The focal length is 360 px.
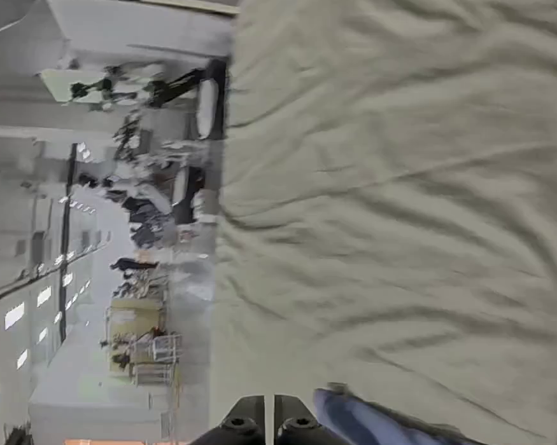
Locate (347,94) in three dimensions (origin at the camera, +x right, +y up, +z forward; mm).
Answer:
(90, 167, 449)

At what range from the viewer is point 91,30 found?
2.85 meters

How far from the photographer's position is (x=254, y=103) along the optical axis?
0.79 meters

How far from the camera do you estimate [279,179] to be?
0.62 meters

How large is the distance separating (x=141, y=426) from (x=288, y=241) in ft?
24.76

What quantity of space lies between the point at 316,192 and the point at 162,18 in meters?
2.97

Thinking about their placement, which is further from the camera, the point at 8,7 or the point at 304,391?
the point at 8,7

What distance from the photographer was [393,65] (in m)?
0.37

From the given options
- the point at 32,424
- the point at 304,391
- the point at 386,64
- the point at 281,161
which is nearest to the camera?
the point at 386,64

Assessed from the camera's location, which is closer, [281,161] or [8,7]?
[281,161]

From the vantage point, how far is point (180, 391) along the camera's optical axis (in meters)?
5.12

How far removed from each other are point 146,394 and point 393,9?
7741 mm

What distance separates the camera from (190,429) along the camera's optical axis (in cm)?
445.3

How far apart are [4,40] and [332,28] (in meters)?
7.76

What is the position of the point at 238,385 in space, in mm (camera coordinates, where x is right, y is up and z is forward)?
(-93, -384, 793)

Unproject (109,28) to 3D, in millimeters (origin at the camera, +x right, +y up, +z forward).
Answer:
(-1557, 1835, 2848)

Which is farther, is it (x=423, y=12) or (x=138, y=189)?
(x=138, y=189)

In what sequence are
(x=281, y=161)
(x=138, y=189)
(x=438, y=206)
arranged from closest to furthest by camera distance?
(x=438, y=206) < (x=281, y=161) < (x=138, y=189)

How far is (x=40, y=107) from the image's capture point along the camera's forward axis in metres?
5.19

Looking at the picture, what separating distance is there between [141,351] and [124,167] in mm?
3390

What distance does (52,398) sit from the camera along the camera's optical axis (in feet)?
18.77

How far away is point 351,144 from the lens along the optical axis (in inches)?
17.03

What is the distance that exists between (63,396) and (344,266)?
7.77 metres
